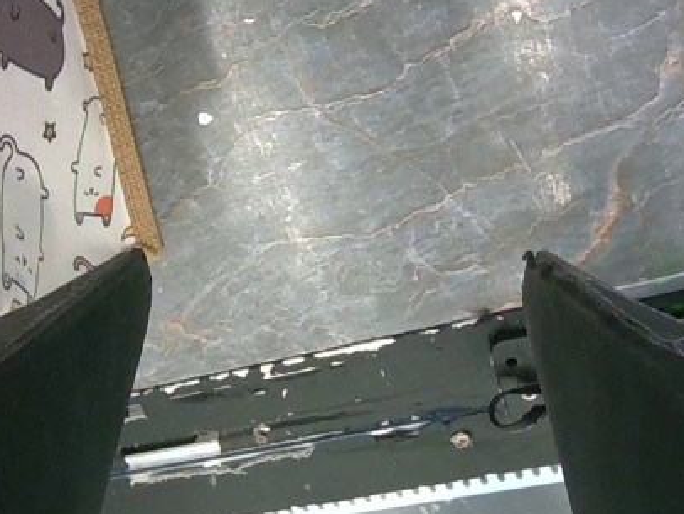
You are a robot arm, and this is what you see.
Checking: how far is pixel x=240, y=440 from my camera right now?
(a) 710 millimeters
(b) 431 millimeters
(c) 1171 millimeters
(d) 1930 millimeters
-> b
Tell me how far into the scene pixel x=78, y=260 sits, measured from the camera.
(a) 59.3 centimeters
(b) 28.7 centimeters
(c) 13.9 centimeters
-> b
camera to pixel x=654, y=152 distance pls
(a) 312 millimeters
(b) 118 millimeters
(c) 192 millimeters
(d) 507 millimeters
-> a
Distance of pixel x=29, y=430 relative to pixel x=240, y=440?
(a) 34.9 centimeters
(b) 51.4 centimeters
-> a
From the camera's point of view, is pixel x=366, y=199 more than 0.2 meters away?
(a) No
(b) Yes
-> b
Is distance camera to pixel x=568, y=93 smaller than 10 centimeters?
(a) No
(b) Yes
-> a
